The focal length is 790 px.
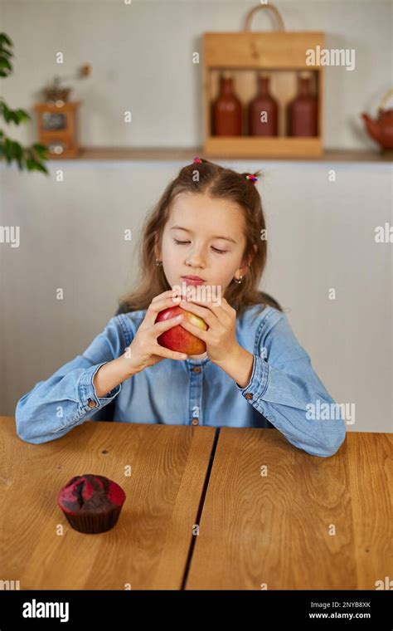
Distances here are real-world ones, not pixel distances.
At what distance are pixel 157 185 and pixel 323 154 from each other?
67 cm

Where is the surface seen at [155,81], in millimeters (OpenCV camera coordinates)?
(-161, -918, 3119)

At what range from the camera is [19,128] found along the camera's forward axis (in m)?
3.22

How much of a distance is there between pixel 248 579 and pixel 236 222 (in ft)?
2.70

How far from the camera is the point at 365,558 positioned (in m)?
1.17

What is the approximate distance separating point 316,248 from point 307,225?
9 cm

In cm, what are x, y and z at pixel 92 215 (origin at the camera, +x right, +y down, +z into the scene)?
(-40, -38, 302)

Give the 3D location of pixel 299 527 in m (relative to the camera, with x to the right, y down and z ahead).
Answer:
(0.16, 0.33, 1.25)

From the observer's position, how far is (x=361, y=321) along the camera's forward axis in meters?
3.02

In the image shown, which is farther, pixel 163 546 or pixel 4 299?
pixel 4 299

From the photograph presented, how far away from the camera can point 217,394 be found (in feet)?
5.87

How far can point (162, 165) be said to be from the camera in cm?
293

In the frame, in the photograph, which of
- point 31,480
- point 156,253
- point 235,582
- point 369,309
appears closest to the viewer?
point 235,582

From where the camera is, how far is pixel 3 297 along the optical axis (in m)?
3.13

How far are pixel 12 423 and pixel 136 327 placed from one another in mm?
365

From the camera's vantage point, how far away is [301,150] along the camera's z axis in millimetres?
3023

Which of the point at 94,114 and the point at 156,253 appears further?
the point at 94,114

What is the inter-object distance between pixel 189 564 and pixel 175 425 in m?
0.51

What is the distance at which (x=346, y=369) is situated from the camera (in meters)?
3.08

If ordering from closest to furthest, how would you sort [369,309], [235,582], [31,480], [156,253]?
[235,582] → [31,480] → [156,253] → [369,309]

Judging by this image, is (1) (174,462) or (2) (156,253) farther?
(2) (156,253)

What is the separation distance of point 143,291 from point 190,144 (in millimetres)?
1423

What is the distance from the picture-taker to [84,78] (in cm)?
313
